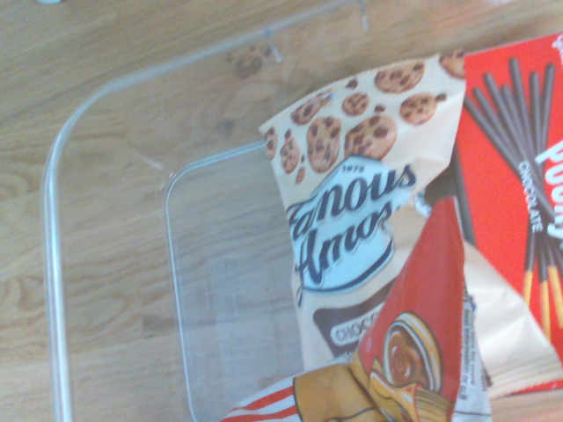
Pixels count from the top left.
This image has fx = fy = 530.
What distance separates the container seen at (55, 264) from the camera?
23.7 cm
Let me know the depth of the spot seen at (352, 220).
22.6 cm
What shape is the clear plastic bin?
Rectangular with rounded corners
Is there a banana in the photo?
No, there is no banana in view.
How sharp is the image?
Slightly soft and grainy
